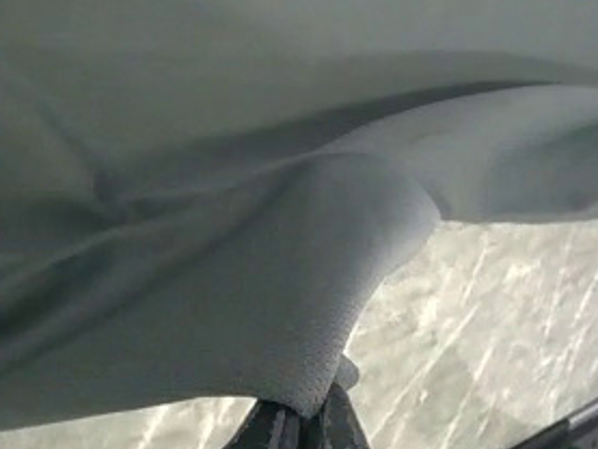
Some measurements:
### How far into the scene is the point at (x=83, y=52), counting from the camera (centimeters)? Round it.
I'd estimate 22 cm.

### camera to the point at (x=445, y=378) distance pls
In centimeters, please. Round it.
Around 42 cm.

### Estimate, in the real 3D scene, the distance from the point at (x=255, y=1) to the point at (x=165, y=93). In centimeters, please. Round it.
Straight line: 4 cm.

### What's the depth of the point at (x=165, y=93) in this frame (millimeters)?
246 mm, roughly.

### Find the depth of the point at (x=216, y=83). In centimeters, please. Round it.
It's about 26 cm away.

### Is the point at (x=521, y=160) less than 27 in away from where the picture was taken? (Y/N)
Y.

